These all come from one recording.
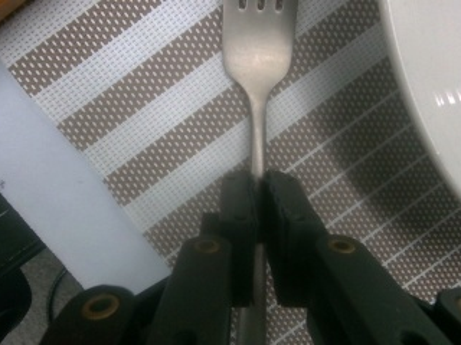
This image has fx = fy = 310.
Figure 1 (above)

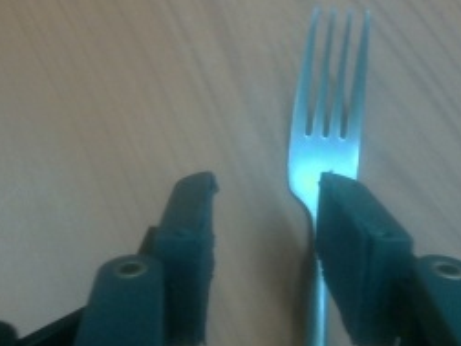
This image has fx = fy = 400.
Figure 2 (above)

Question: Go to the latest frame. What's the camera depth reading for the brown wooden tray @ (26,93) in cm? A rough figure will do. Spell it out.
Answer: Fifteen centimetres.

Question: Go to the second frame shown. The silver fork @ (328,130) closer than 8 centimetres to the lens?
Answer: No.

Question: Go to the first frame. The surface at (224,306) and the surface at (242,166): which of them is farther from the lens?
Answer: The surface at (242,166).

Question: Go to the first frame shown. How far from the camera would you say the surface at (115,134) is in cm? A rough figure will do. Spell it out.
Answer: Eleven centimetres.

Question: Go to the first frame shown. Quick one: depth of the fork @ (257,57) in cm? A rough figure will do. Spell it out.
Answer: Eight centimetres.

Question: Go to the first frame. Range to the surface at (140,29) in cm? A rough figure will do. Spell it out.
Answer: Ten centimetres.

